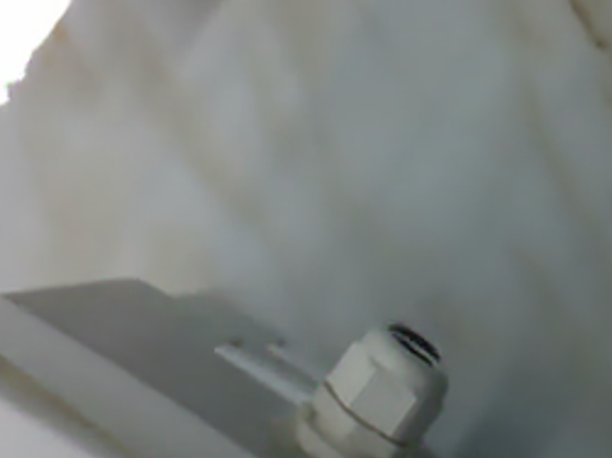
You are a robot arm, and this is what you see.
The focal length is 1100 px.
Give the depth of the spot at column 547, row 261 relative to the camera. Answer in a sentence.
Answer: From the lens, the spot at column 547, row 261 is about 41.7 centimetres away.
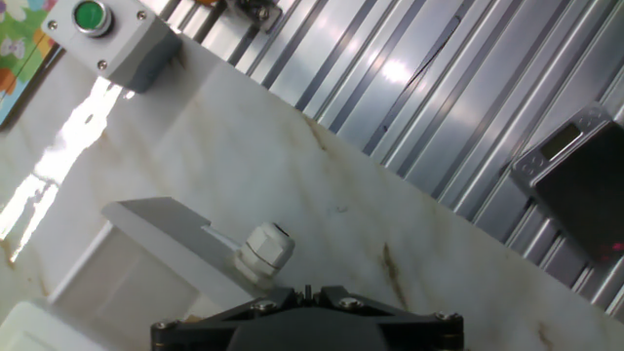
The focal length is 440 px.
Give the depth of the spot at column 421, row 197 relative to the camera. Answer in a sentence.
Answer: From the lens, the spot at column 421, row 197 is about 42.6 centimetres away.
